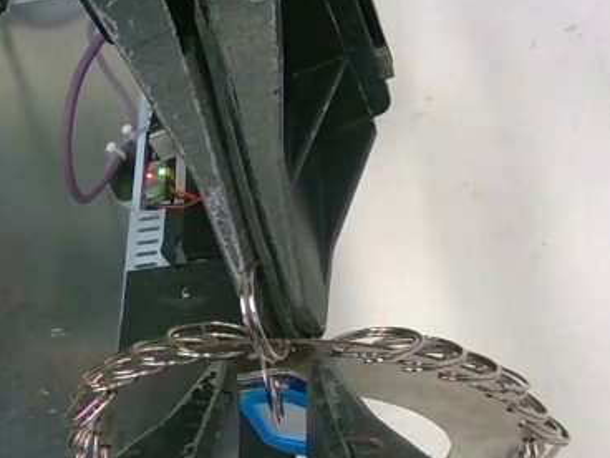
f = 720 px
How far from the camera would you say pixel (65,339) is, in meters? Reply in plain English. Pixel (65,339) is at a depth of 0.523 m.
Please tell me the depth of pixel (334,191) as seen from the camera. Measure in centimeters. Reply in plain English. The distance between the lens and pixel (334,191) is 20.2 cm.
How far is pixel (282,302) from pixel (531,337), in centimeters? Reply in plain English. The actual distance between pixel (282,302) and pixel (531,337) is close to 35.4 cm.
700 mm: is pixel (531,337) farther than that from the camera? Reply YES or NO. NO.
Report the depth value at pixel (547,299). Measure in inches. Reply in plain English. Along the camera's viewing axis, pixel (547,299) is 19.4 in out.
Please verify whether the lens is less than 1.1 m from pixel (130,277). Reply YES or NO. YES.
